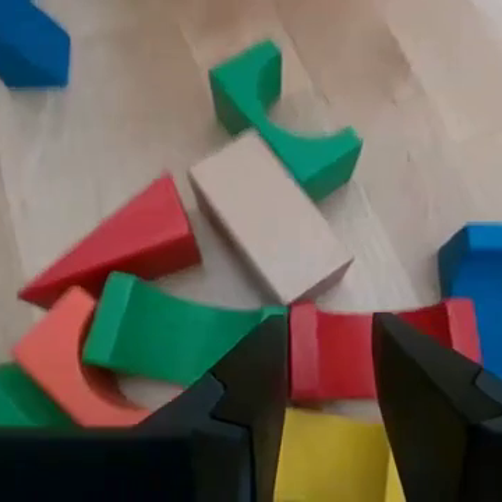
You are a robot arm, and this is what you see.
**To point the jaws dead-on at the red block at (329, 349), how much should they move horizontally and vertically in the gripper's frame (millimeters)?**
right: 4 mm / down: 29 mm

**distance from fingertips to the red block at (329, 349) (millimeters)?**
47 mm

